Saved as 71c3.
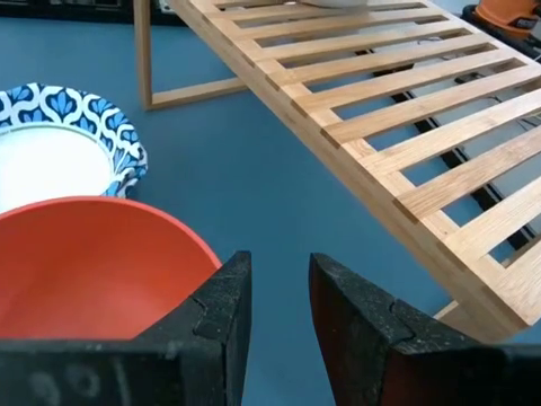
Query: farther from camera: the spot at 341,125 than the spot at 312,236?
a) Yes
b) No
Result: b
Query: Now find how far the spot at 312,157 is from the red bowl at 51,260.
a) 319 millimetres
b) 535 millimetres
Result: a
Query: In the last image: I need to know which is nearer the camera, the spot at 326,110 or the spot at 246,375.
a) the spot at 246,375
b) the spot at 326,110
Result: b
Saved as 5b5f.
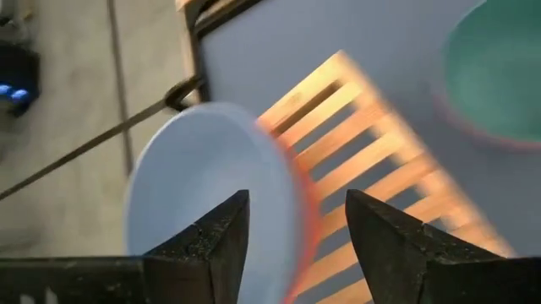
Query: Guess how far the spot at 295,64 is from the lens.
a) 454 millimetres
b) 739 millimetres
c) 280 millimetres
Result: a
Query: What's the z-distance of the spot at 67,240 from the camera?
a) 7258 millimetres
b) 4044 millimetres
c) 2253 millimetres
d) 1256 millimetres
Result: c
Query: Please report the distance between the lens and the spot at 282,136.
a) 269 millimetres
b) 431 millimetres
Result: a
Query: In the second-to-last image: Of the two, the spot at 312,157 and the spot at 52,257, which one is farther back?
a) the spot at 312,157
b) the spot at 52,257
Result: a
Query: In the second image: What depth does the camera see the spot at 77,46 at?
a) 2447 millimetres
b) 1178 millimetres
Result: a
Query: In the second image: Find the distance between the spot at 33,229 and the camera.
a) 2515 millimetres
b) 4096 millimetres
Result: a
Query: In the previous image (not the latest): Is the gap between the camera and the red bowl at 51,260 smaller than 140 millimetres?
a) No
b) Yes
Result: a
